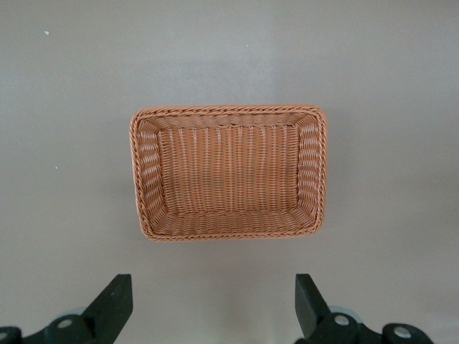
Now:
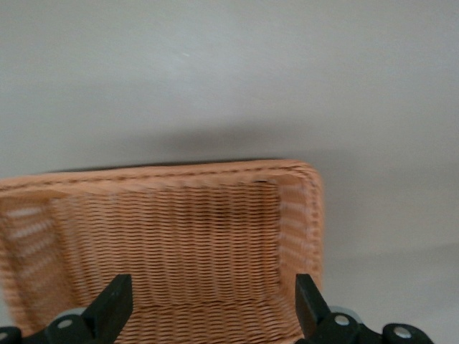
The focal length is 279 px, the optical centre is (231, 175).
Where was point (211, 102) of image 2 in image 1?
[260, 74]
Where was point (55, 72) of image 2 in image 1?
[170, 52]
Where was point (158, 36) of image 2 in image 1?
[232, 34]
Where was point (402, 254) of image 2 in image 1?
[382, 185]
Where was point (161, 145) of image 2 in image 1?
[228, 100]
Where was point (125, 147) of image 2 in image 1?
[206, 100]
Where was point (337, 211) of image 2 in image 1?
[337, 150]
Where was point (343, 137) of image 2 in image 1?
[341, 100]
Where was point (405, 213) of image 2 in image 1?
[383, 155]
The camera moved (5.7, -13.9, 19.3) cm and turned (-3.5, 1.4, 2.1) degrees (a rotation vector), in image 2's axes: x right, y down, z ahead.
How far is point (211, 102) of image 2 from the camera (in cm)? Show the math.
Same point in image 1: (260, 74)
Lens distortion: small
Corrected for the turn = (260, 74) rotated by (3.5, -1.4, -2.1) degrees = (250, 54)
Parallax in y = 54 − 102 = -48 px
Pixels from centre = 54 − 175 = -121 px
Depth = (focal length × move down − pixels from centre × move ahead) ÷ parallax = (279 × (-13.9) − (-121) × 19.3) ÷ (-48) = (-3878.1 − (-2335.3)) ÷ (-48) = -1542.8 ÷ (-48) = 32.1 cm
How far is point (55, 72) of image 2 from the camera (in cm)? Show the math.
Same point in image 1: (170, 52)
Lens distortion: small
Corrected for the turn = (170, 52) rotated by (3.5, -1.4, -2.1) degrees = (156, 33)
Parallax in x = 156 − 55 = 101 px
Pixels from centre = 156 − 231 = -75 px
Depth = (focal length × move right − pixels from centre × move ahead) ÷ parallax = (279 × 5.7 − (-75) × 19.3) ÷ 101 = (1590.3 − (-1447.5)) ÷ 101 = 3037.8 ÷ 101 = 30.1 cm
